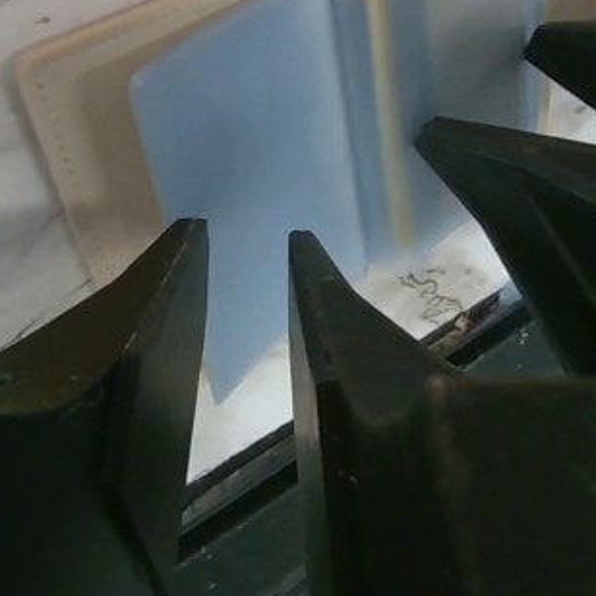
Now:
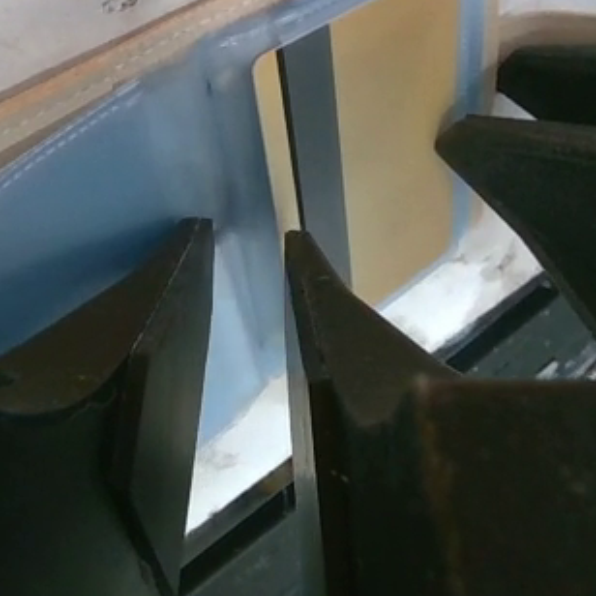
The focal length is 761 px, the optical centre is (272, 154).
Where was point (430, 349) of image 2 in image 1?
[491, 289]
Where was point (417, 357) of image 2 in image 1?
on the gripper
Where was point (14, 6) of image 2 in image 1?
out of view
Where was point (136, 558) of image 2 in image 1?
on the gripper
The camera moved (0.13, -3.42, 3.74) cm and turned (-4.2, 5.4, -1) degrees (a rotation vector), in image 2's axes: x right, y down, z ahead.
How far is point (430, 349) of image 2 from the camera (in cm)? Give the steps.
In image 1: (491, 289)
Lens distortion: small
Without the rotation = (491, 289) rotated by (4.2, -5.4, 1) degrees = (412, 233)
Parallax in y = 233 - 349 = -116 px
Pixels from centre = 233 - 154 = 79 px
Depth = (focal length * move down - pixels from centre * move ahead) / parallax = (761 * (-3.42) - 79 * 3.74) / (-116) = (-2602.62 - 295.46) / (-116) = -2898.08 / (-116) = 25.0 cm
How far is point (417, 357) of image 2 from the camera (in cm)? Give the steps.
In image 1: it moves with the camera, so can't triangulate
Depth: about 8.5 cm
